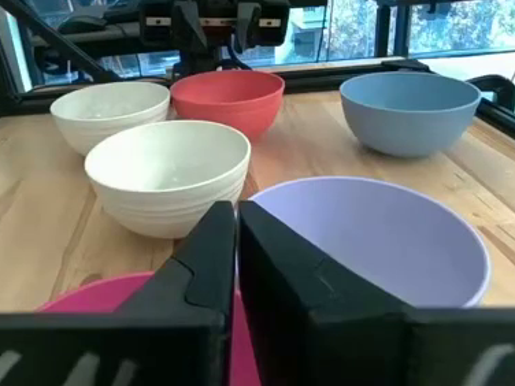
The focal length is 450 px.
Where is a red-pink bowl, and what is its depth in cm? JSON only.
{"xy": [97, 299], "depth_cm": 24.4}
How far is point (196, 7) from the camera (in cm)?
54.6
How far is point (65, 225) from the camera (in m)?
0.447
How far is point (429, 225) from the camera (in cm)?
29.6
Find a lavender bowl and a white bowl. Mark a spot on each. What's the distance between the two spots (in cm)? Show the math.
Lavender bowl: at (386, 230), depth ≈ 31.8 cm
White bowl: at (85, 106), depth ≈ 60.6 cm
Offset in the image plane ≈ 30.9 cm
Depth offset = 60.6 - 31.8 = 28.8 cm
Total distance = √(offset in the image plane² + depth offset²) = √(30.9² + 28.8²) = 42.2 cm
